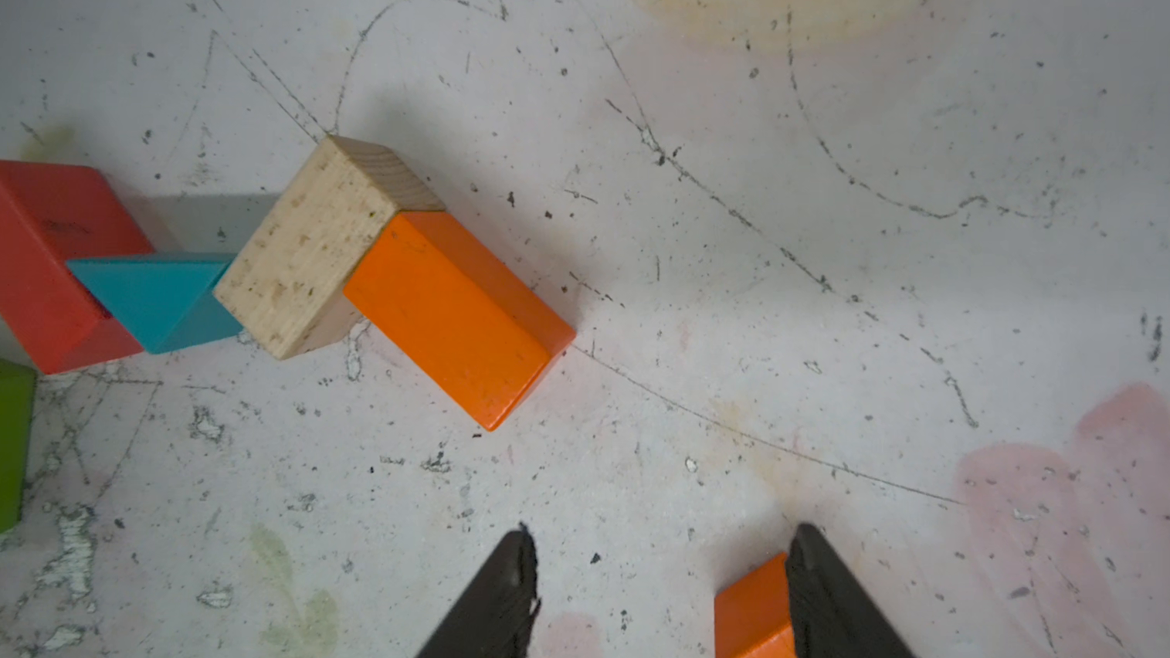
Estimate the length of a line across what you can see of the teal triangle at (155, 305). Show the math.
True size ≈ 2.8 cm
Endpoints: (152, 254), (158, 353)
Size in pixels = √((158 − 152)² + (353 − 254)²) = 99 px
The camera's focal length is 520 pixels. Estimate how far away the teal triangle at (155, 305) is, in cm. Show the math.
Depth = focal length × true size ÷ size in pixels = 520 × 2.8 ÷ 99 = 14.7 cm
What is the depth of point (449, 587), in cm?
18.9
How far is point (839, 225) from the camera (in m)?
0.166
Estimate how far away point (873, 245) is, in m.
0.165
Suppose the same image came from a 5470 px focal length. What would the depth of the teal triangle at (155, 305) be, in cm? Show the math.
Depth = focal length × true size ÷ size in pixels = 5470 × 2.8 ÷ 99 = 154.7 cm
